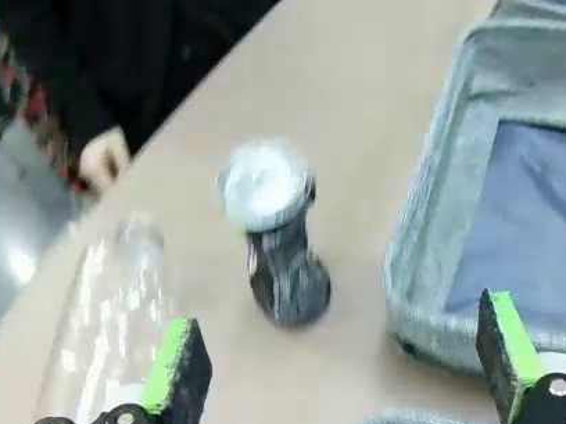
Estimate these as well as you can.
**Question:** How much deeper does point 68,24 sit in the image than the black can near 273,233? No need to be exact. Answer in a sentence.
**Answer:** Point 68,24 sits deeper in the scene than the black can near 273,233, by 11 inches.

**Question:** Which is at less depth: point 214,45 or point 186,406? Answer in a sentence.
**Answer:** Between point 214,45 and point 186,406, the lens is nearest to point 186,406.

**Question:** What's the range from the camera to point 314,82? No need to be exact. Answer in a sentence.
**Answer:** Measured from the camera, point 314,82 is 21 inches away.

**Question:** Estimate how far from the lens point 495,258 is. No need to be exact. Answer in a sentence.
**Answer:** Measured from the camera, point 495,258 is 14 inches away.

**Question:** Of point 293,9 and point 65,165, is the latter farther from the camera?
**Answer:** Yes

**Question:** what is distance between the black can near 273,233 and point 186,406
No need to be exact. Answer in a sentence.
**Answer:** The segment joining the black can near 273,233 and point 186,406 has a length of 7 inches.

